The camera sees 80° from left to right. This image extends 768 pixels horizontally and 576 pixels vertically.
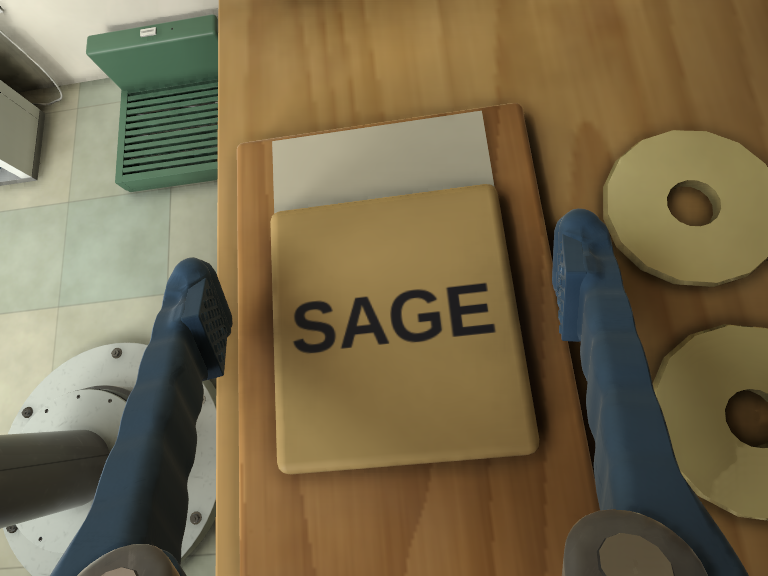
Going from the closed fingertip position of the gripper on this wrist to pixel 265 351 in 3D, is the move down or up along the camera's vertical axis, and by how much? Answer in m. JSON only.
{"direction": "down", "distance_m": 0.034}

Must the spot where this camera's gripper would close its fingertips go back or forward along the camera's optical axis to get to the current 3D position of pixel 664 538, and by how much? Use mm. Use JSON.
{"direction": "back", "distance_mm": 112}

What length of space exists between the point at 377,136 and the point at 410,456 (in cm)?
14.1

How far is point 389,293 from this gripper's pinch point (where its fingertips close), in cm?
1.2

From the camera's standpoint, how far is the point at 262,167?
0.722 ft

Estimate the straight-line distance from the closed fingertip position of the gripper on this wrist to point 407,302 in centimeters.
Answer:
1.7

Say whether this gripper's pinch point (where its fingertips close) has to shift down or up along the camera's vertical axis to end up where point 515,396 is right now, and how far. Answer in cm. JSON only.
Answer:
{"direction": "down", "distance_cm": 4.7}

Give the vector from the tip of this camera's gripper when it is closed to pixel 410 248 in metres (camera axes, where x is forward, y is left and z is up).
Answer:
(0.012, -0.011, 0.009)

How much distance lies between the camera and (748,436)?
7.06 inches

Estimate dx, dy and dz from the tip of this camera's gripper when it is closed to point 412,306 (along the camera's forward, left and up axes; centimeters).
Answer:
(0.6, -1.1, -1.4)

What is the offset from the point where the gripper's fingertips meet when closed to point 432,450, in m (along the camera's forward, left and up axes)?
(-0.008, -0.018, -0.066)

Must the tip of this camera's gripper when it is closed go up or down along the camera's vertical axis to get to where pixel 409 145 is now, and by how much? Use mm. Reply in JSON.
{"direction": "up", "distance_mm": 59}

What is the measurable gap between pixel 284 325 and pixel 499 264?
0.296 feet

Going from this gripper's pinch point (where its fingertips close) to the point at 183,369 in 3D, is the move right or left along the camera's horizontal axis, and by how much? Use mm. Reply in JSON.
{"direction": "left", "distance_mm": 56}

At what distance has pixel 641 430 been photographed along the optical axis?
0.276 feet

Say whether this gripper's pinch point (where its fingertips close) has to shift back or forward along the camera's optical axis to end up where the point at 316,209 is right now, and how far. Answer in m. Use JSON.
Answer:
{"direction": "forward", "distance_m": 0.022}

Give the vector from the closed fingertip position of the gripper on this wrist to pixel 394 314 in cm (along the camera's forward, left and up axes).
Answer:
(0.6, -0.4, -1.7)

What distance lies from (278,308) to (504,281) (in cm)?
9.2

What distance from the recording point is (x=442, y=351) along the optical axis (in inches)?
6.96

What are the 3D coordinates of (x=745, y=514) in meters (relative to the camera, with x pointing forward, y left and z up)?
(0.168, -0.132, -0.083)
